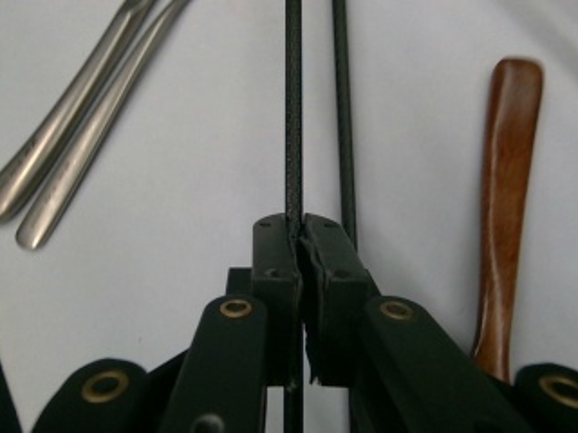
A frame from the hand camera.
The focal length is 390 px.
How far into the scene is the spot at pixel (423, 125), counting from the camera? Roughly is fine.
I'd estimate 15 cm.
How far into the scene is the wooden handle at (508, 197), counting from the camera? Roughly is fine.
I'd estimate 13 cm.
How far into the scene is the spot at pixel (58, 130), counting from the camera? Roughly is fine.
I'd estimate 15 cm.
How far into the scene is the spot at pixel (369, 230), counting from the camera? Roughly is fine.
I'd estimate 14 cm.
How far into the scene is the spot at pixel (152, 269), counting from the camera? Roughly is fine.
I'd estimate 14 cm.
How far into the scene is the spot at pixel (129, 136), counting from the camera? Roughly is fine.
I'd estimate 16 cm.
